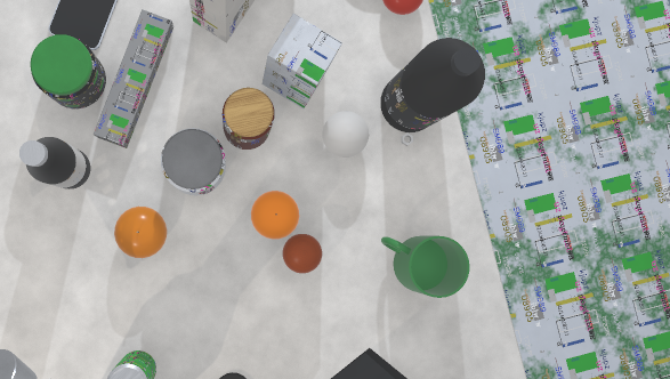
### Compute the depth of the jar near (x=67, y=71) in camera coordinates.
1.10 m

### Which is nearest the camera out of the box near (x=134, y=79) and the spot at (x=664, y=273)?
The box near (x=134, y=79)

### Work out how far the jar near (x=67, y=71) is from the box near (x=134, y=79).
0.11 m

### Who is nearer to the camera, the spot at (x=285, y=352) or the spot at (x=56, y=139)?
The spot at (x=56, y=139)

### Does the gap between the lens and the ball near (x=301, y=253) exceed 0.9 m?
Yes

### From where this photo was taken, how far away is the spot at (x=392, y=93)?
1.17 m

### what depth is the spot at (x=469, y=348) at
1.26 m

### What's the depth of the spot at (x=354, y=252) in this frame?
1.25 m

